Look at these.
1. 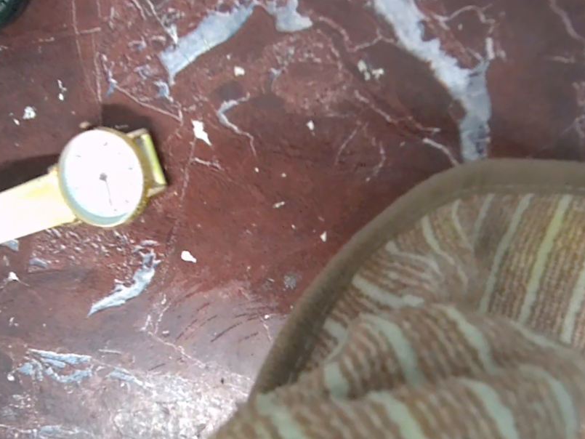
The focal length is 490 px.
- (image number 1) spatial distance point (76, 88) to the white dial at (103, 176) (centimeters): 3.5
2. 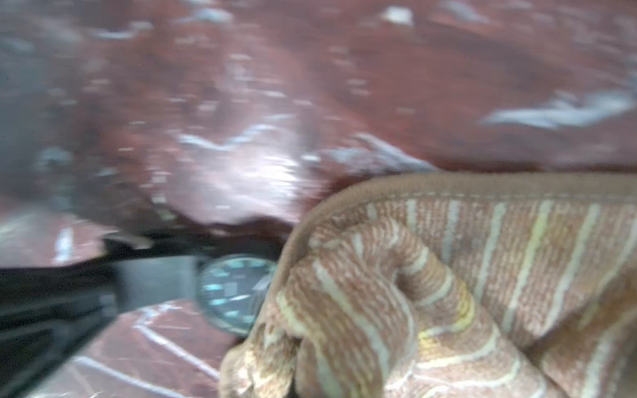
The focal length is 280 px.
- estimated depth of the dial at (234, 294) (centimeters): 10.0
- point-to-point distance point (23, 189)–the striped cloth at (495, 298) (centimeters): 17.4
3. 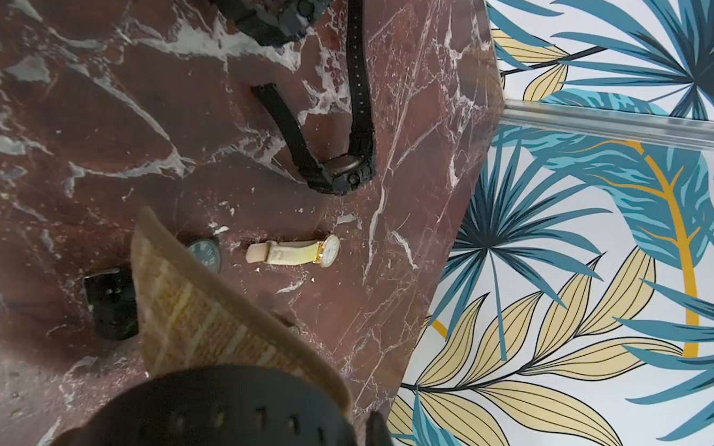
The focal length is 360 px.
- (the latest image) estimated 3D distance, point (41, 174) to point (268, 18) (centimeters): 13.2
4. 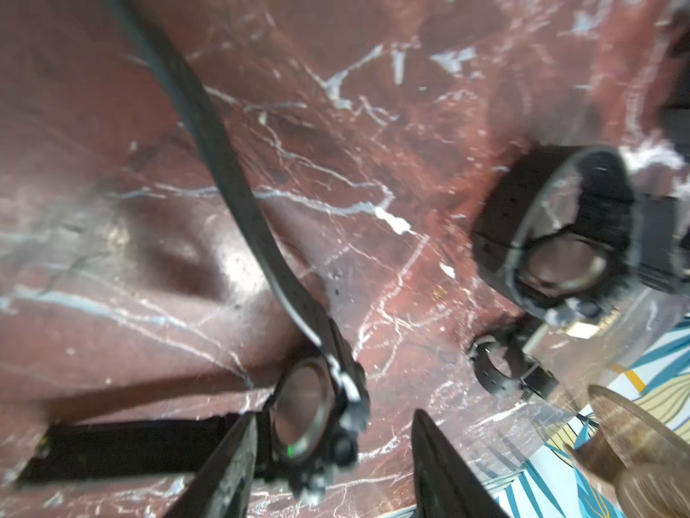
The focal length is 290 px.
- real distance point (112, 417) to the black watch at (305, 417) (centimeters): 7.9
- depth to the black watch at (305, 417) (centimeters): 11.0
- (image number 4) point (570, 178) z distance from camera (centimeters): 16.5
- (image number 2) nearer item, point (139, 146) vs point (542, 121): point (542, 121)
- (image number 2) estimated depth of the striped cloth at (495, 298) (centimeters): 8.9
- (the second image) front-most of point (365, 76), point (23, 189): point (365, 76)
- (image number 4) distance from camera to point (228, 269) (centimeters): 10.2
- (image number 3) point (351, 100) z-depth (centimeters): 31.2
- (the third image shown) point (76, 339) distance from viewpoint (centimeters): 19.3
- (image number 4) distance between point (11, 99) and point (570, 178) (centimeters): 22.3
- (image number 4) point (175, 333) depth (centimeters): 10.6
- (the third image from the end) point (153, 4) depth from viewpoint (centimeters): 7.1
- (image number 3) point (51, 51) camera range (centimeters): 15.4
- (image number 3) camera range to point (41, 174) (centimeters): 16.3
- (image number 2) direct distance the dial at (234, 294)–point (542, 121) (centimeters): 10.6
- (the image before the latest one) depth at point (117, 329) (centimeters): 18.0
